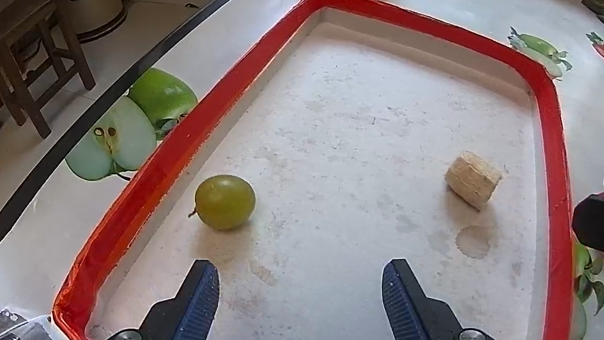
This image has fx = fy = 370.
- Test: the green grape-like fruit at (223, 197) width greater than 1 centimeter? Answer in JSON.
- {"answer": true}
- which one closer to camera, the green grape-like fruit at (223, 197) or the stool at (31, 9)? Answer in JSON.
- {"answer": "green grape-like fruit"}
